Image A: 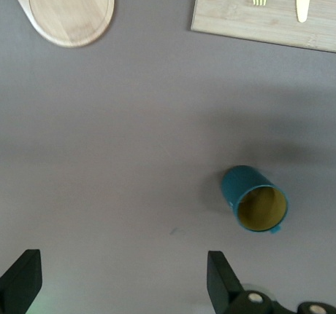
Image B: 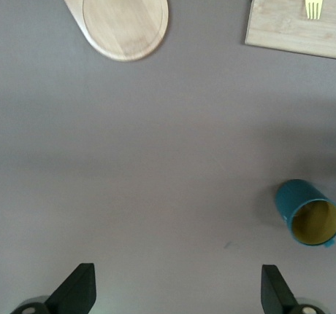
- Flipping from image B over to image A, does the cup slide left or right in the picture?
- left
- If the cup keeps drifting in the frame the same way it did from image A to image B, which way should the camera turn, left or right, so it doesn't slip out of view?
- right
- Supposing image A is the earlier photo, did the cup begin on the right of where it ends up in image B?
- no
